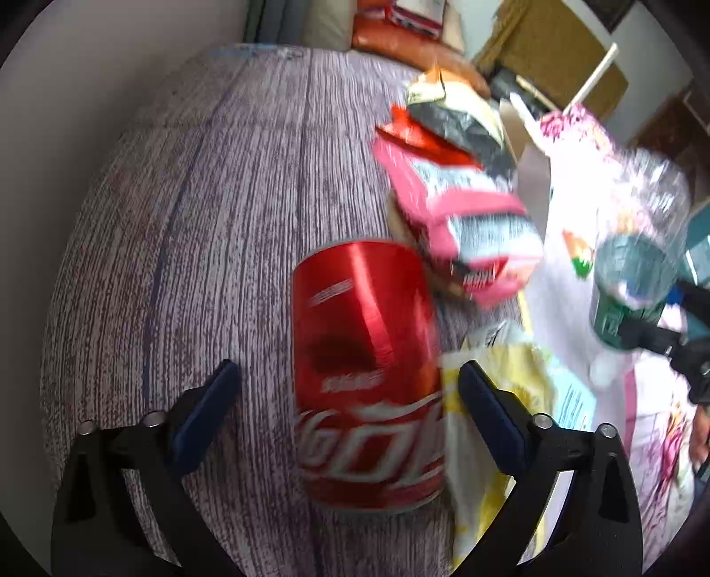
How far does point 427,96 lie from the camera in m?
0.16

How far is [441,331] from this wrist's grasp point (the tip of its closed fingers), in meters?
0.06

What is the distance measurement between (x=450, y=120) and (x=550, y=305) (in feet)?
0.60

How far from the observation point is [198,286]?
12.4 centimetres

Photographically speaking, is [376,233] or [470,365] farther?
[376,233]

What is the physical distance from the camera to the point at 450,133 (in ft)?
0.55

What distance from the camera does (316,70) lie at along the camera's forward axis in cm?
24.3

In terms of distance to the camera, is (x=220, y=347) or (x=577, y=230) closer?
(x=220, y=347)

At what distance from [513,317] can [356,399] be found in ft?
0.51

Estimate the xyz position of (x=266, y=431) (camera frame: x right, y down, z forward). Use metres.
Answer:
(-0.037, 0.065, 0.108)

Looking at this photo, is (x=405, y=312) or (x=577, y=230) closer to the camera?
(x=405, y=312)

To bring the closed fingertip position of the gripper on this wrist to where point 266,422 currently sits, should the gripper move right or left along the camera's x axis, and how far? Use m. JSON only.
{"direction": "left", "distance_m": 0.037}

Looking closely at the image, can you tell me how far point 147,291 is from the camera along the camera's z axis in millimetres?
114

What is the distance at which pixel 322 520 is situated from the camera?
0.10 m

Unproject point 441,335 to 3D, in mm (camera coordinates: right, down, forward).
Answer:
(55, 27, 152)

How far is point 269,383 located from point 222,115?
0.672 ft

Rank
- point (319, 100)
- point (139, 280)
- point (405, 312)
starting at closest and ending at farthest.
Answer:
point (405, 312)
point (139, 280)
point (319, 100)

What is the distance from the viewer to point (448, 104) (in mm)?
158

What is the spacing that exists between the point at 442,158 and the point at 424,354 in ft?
0.48

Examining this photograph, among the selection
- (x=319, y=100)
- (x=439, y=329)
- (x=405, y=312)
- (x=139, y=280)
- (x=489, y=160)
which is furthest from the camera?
(x=319, y=100)

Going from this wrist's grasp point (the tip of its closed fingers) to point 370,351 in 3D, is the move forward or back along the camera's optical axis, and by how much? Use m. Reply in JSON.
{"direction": "back", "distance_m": 0.046}

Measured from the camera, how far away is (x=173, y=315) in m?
0.11

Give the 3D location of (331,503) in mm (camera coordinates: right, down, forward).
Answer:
(-6, 76, 74)

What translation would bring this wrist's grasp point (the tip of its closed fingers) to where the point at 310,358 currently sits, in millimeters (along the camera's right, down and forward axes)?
(-13, -11, -38)

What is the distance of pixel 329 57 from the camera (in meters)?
0.27

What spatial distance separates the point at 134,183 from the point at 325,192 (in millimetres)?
133

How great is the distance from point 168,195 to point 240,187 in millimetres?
48
